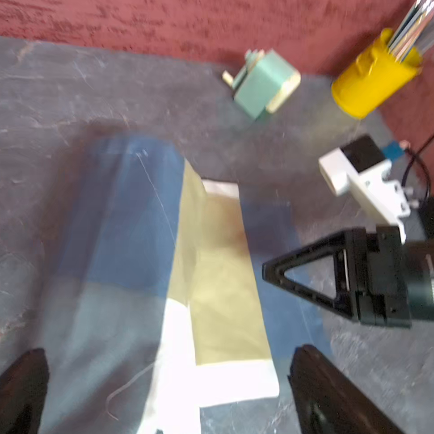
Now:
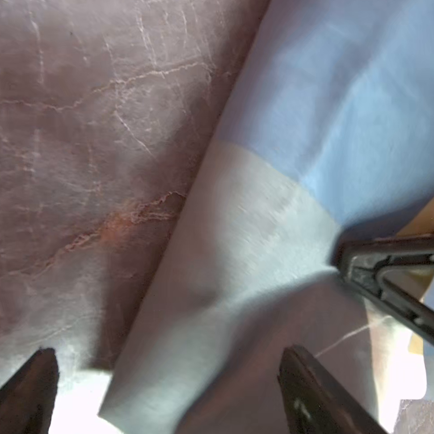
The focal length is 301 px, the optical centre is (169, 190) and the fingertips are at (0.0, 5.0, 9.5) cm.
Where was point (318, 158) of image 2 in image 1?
[92, 263]
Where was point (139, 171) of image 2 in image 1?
[4, 305]
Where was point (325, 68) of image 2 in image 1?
[88, 225]
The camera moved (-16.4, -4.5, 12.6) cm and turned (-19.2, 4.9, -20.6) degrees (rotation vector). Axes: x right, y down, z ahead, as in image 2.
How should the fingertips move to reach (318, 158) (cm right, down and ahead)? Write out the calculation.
Match in image 1: (92, 263)
Lens distortion: small
Corrected for the turn = (92, 263) rotated by (19.2, -4.9, 20.6) degrees = (62, 126)
Parallax in x = 62 - 318 = -256 px
Pixels from centre = 62 - 169 = -107 px
Depth = (focal length · move right - pixels from centre · move ahead) / parallax = (301 · (-16.4) - (-107) · 12.6) / (-256) = (-4936.4 - (-1348.2)) / (-256) = -3588.2 / (-256) = 14.0 cm
Right of the camera = (x - centre x) · depth / focal length = (318 - 169) · 14.0 / 301 = 6.9 cm
Down from the camera = (y - centre y) · depth / focal length = (158 - 190) · 14.0 / 301 = -1.5 cm
From the fingertips = (right, down, depth) - fingertips = (6.9, -1.5, 14.0) - (0.0, 5.0, 9.5) = (6.9, -6.5, 4.5) cm
Between the fingers? no
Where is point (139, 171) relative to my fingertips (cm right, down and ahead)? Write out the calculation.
Match in image 1: (4, 305)
Lens distortion: small
Corrected for the turn = (4, 305) rotated by (19.2, -4.9, 20.6) degrees = (-37, 135)
Parallax in x = -37 - 139 = -176 px
Pixels from centre = -37 - 169 = -206 px
Depth = (focal length · move right - pixels from centre · move ahead) / parallax = (301 · (-16.4) - (-206) · 12.6) / (-176) = (-4936.4 - (-2595.6)) / (-176) = -2340.8 / (-176) = 13.3 cm
Right of the camera = (x - centre x) · depth / focal length = (139 - 169) · 13.3 / 301 = -1.3 cm
Down from the camera = (y - centre y) · depth / focal length = (171 - 190) · 13.3 / 301 = -0.8 cm
From the fingertips = (right, down, depth) - fingertips = (-1.3, -0.8, 13.3) - (0.0, 5.0, 9.5) = (-1.3, -5.8, 3.8) cm
Between the fingers? no
